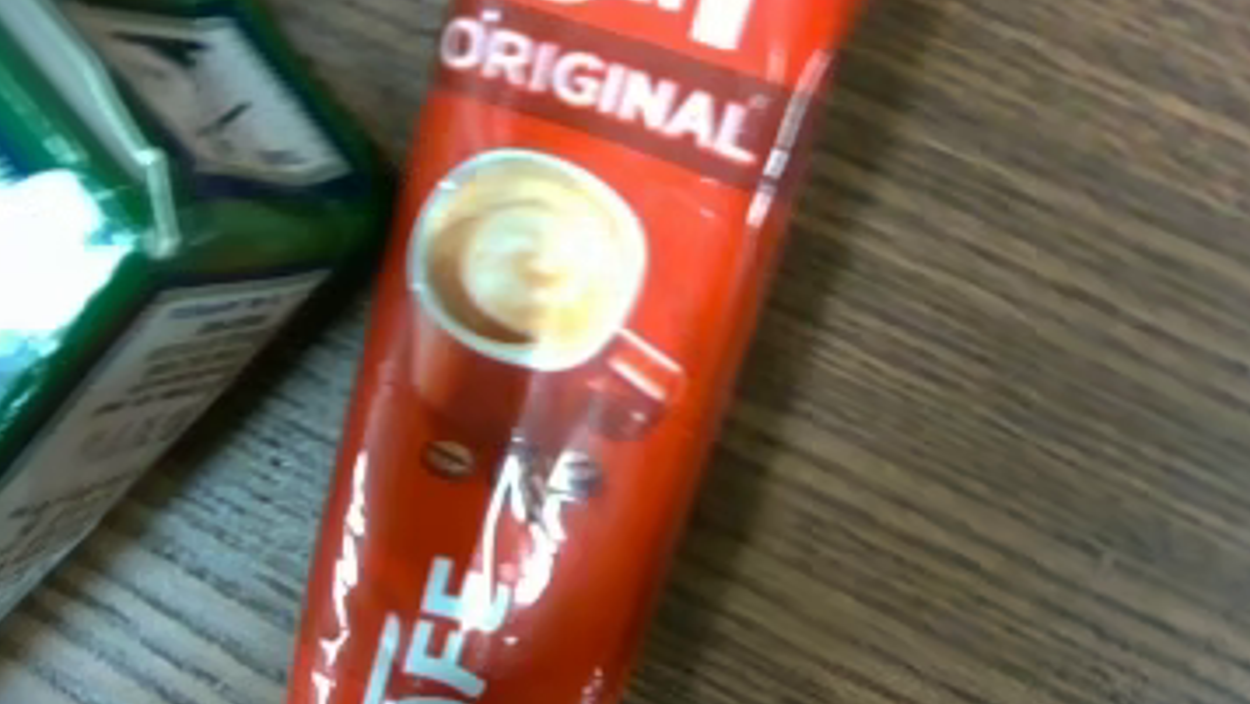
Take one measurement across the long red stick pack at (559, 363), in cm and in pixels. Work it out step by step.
Real size ≈ 2.8 cm
Edges: (380, 295), (717, 424)
Apparent size = √((717 − 380)² + (424 − 295)²) = 361 px
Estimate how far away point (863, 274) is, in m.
0.090
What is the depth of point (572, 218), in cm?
8.1
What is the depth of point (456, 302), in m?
0.085
